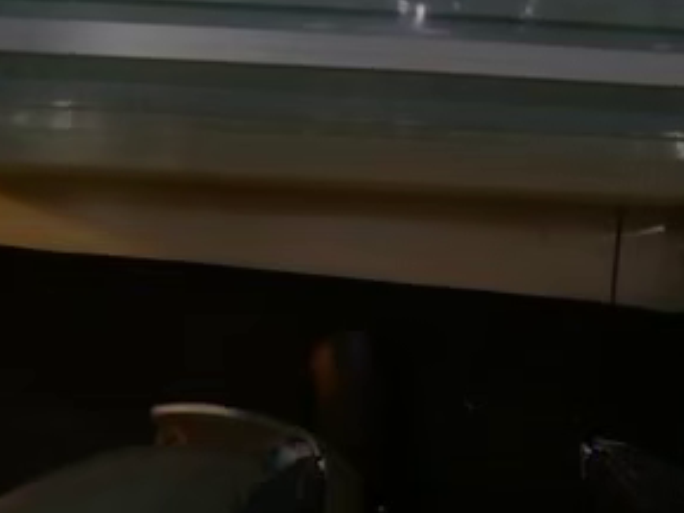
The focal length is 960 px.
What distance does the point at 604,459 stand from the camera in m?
0.099

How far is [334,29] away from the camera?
0.350 meters

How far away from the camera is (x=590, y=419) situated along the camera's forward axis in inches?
26.80

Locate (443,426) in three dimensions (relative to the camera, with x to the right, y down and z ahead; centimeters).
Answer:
(7.4, 12.3, 68.4)

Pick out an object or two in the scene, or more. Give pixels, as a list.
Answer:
- glass shelf [323, 34]

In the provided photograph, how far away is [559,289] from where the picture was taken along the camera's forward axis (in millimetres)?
687

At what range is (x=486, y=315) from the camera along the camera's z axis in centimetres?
68.6

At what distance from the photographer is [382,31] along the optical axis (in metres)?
0.351

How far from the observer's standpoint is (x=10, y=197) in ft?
2.302

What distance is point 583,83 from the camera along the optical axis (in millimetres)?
348
